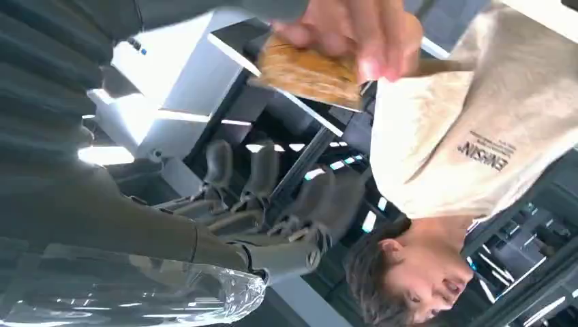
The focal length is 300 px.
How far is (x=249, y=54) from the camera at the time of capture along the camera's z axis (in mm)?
913
